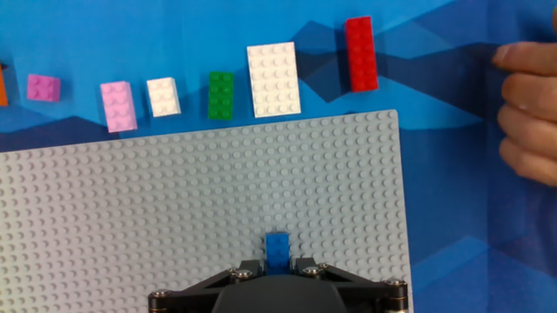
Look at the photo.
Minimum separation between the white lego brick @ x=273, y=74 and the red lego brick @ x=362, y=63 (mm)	34 millimeters
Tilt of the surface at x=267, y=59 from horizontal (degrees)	0 deg
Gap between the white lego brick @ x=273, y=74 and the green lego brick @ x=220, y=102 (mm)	12 millimeters
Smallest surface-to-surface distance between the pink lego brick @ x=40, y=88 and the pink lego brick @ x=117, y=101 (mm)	31 millimeters
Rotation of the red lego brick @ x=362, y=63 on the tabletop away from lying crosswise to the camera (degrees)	82 deg
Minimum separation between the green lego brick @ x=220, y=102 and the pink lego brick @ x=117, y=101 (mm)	48 millimeters
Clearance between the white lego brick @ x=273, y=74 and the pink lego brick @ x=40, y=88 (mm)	129 millimeters
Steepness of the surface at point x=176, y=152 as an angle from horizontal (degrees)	1 deg
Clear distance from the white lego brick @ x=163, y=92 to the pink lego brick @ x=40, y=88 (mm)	61 millimeters
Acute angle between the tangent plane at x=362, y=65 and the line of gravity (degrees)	86 deg
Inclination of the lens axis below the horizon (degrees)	85 deg
